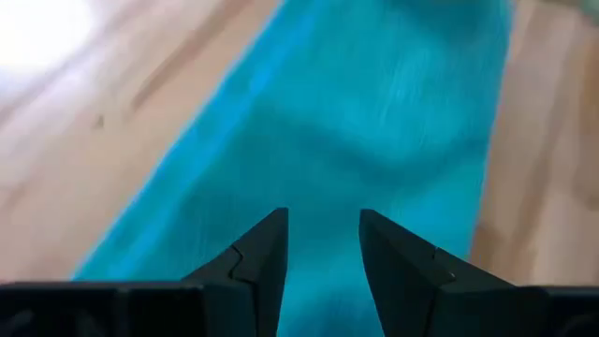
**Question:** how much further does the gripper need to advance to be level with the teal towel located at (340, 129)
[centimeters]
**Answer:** about 7.1 centimeters

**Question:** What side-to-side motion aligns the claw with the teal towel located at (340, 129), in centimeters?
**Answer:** right 1.1 centimeters

